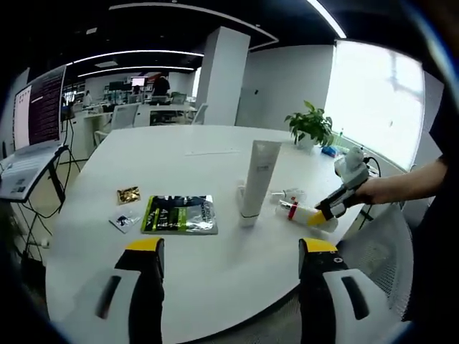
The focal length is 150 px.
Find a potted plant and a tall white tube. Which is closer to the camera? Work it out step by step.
Potted plant: pixel (310, 125), depth ≈ 92.0 cm
Tall white tube: pixel (257, 179), depth ≈ 26.2 cm
Depths: 26.2 < 92.0
Answer: tall white tube
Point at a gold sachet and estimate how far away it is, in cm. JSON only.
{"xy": [128, 194], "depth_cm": 32.8}
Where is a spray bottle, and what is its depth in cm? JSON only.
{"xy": [307, 213], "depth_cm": 32.1}
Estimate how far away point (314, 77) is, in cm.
213.0
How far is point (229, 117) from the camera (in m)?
3.151
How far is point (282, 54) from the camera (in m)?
2.579
